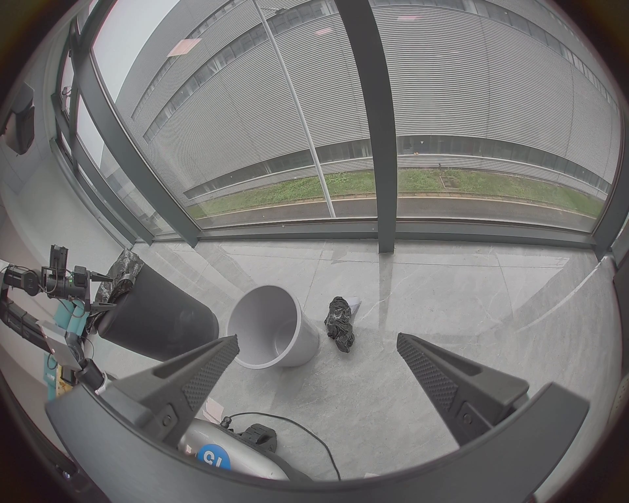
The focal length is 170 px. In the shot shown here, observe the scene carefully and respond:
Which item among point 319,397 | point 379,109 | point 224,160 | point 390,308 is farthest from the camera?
point 224,160

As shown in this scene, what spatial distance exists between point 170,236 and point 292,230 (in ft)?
5.398

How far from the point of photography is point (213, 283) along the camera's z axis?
2.978 feet

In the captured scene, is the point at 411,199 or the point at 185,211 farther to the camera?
the point at 185,211

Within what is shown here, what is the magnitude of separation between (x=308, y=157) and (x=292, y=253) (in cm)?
46.1

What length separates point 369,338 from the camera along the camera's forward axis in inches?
20.02

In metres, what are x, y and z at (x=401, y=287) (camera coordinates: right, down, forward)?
(0.323, 0.130, 0.581)

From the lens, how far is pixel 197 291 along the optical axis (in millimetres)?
908

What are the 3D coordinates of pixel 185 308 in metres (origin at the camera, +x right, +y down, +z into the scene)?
(-0.508, 0.220, 0.549)

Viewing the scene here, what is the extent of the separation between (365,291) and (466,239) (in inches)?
19.94

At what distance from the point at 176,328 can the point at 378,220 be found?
828mm

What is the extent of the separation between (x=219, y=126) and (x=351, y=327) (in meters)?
0.960

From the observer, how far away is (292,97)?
0.454m

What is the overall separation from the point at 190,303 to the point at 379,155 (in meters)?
0.860

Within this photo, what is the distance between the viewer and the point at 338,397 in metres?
0.418

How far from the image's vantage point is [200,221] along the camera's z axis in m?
1.208

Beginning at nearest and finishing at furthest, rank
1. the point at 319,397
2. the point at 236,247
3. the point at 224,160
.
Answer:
1. the point at 319,397
2. the point at 224,160
3. the point at 236,247

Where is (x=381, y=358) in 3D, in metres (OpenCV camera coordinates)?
(0.208, 0.330, 0.458)

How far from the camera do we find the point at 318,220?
2.865 feet

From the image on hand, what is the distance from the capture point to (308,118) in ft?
1.668

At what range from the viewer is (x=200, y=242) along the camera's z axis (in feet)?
4.193

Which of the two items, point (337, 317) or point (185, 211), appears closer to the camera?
point (337, 317)
